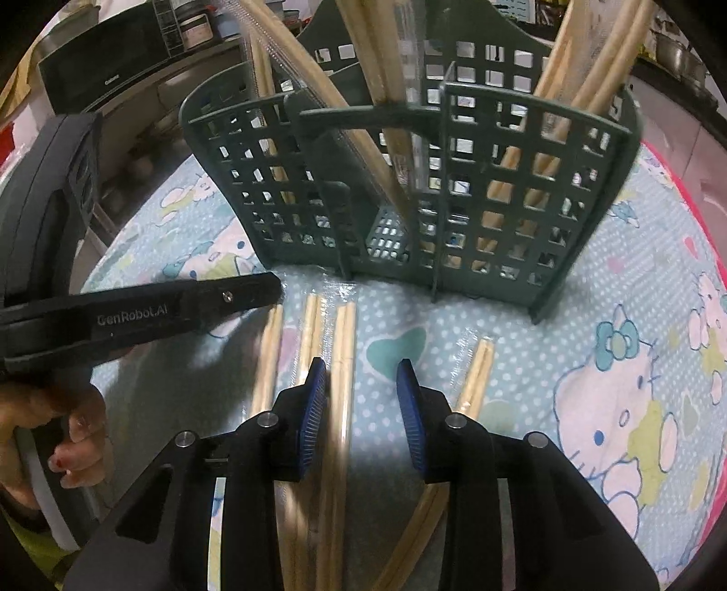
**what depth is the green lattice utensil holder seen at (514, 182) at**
That's 76 millimetres.

